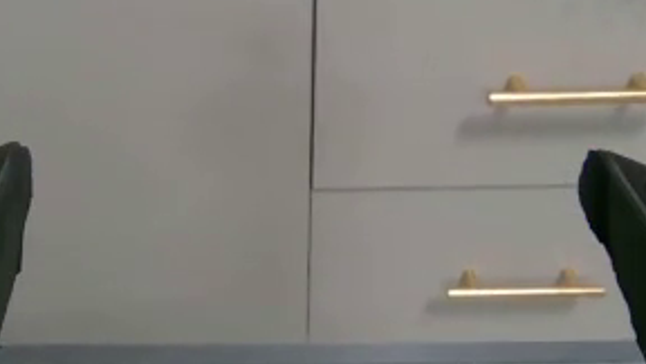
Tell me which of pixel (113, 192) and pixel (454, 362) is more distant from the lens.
pixel (454, 362)
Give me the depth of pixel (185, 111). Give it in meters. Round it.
0.56
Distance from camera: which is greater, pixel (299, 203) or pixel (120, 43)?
pixel (299, 203)
